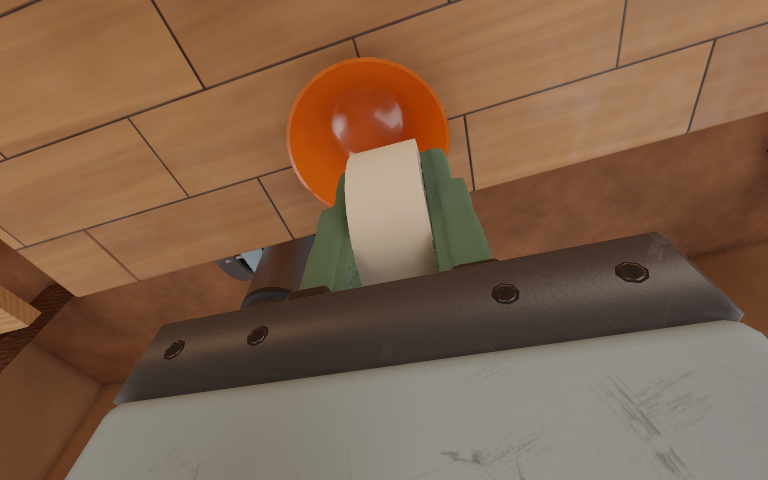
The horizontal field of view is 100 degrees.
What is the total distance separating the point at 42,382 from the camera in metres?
1.733

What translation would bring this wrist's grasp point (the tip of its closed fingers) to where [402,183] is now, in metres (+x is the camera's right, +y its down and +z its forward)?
(0.001, 0.010, -0.044)

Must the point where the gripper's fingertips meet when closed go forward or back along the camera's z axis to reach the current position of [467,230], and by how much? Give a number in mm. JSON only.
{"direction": "back", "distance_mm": 57}

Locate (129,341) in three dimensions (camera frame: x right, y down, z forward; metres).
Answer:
(-1.386, 0.553, 1.762)

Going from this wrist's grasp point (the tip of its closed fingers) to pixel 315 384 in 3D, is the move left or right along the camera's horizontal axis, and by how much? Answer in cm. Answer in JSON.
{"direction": "left", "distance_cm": 1.7}

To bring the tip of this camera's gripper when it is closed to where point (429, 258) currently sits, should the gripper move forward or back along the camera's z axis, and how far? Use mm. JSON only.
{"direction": "back", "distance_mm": 49}

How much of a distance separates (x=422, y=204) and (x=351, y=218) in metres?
0.024

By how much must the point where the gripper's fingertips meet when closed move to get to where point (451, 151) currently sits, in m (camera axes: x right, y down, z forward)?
(0.065, -0.063, 0.184)

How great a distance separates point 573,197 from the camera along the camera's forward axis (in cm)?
132.4

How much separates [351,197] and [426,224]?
0.027 metres

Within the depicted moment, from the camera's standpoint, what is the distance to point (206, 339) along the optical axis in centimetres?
7.1

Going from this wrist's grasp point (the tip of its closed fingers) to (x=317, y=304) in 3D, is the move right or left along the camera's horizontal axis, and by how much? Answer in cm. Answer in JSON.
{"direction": "left", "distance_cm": 1.9}

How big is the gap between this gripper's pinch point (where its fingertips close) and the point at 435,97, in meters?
0.122

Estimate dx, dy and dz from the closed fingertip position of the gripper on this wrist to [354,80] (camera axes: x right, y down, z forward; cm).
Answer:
(-3.0, -10.6, 12.3)

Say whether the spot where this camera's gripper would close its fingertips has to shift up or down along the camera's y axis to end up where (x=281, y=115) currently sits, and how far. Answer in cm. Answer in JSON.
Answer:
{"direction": "up", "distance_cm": 8.8}

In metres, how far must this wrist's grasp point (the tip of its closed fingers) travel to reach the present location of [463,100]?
0.197

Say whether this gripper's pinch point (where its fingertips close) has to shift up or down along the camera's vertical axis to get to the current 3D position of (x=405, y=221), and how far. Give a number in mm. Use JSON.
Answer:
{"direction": "down", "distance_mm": 23}

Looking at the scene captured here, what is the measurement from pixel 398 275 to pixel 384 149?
49 mm

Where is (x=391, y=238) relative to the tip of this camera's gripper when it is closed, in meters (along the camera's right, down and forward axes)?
(-0.003, 0.028, -0.047)

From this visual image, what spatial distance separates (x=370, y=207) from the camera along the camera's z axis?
105 millimetres
